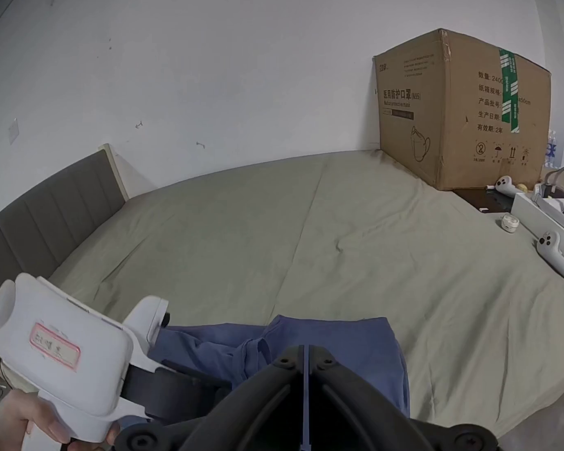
Looking at this photo, what's the depth of the spot at (224, 143) (cm)? Leave out the unit.

114.6

Taking 10 centimeters as the threshold, is the spot at (245, 337) beyond it from the camera?

yes

Need depth of the spot at (277, 167) from the camera. In cm, please. Leave out the unit.

102.7

